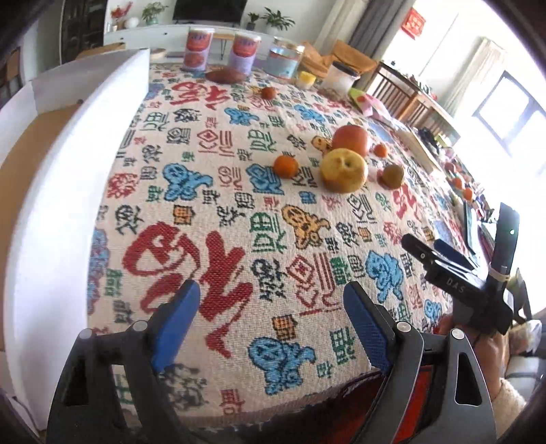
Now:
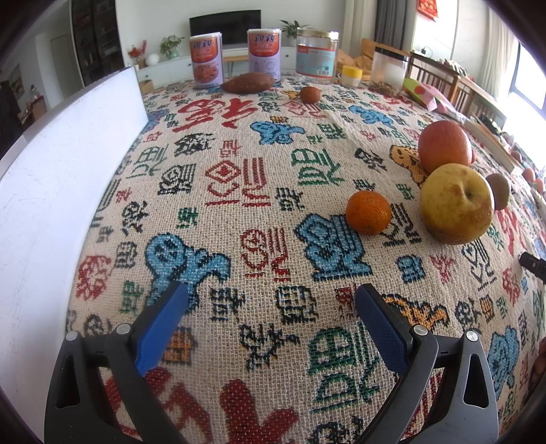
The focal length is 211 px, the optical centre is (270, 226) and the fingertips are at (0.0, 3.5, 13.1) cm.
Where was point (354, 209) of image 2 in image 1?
[278, 163]
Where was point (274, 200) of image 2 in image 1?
[236, 154]
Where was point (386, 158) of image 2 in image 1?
[308, 142]
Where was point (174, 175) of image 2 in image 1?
[176, 133]
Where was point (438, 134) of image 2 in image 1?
[345, 132]
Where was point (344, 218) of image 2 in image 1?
[272, 168]
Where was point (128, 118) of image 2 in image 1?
[140, 87]
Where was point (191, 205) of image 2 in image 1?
[190, 151]
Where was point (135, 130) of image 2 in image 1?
[141, 97]
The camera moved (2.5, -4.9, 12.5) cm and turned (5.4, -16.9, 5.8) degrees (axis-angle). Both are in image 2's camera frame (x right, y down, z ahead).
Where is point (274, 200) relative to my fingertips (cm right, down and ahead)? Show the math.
Same point in image 1: (236, 154)
Lens distortion: too large to triangulate
Depth ≈ 15.4 cm
Right of the camera = (x − centre x) × depth / focal length = (274 − 270) × 15.4 / 211 = 0.3 cm
Down from the camera = (y − centre y) × depth / focal length = (200 − 226) × 15.4 / 211 = -1.9 cm
Offset = (right, down, depth) − fingertips = (0.3, -1.9, 15.4) − (0.0, 3.5, 13.1) = (0.3, -5.4, 2.3) cm
Would the fingertips close on that exact spot? no
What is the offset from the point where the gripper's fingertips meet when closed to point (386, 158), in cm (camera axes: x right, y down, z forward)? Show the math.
Same point in image 1: (308, 142)
Lens distortion: too large to triangulate
Depth ≈ 19.4 cm
Right of the camera ≈ 12.5 cm
Down from the camera ≈ -7.3 cm
Offset = (right, down, depth) − fingertips = (12.5, -7.3, 19.4) − (0.0, 3.5, 13.1) = (12.5, -10.8, 6.3) cm
Would the fingertips close on that exact spot? no
